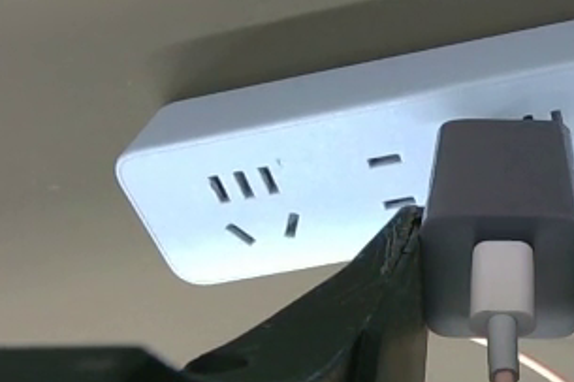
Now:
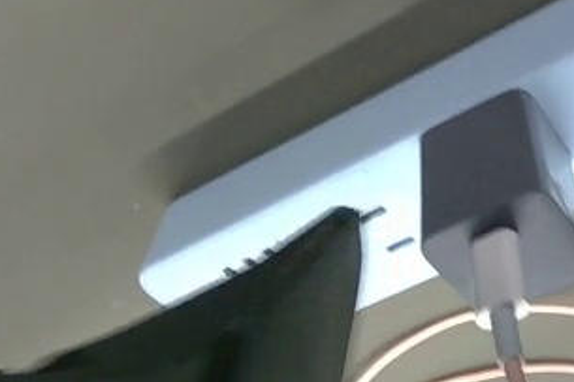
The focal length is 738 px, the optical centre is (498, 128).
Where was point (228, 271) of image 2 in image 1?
[214, 183]
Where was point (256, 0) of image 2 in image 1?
out of view
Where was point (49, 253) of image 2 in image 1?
[8, 122]
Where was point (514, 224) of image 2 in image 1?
moved
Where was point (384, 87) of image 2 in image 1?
[427, 48]
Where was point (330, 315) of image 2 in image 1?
on the gripper
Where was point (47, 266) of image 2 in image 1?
out of view
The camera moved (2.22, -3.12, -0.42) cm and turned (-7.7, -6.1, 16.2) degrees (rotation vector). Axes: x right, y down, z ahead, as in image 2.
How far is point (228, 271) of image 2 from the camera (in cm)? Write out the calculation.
In image 1: (214, 183)
Lens distortion: small
With the camera's turn undone = (214, 183) rotated by (7.7, 6.1, -16.2) degrees = (313, 148)
Disparity in y = 148 - 271 = -123 px
Pixels from centre = 148 - 128 = 20 px
Depth = (focal length * move down - pixels from centre * move ahead) / disparity = (738 * (-3.12) - 20 * (-0.42)) / (-123) = (-2302.56 - (-8.4)) / (-123) = -2294.16 / (-123) = 18.7 cm
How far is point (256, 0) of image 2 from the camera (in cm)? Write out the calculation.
In image 1: out of view, so can't triangulate
Estimated depth: about 16.9 cm
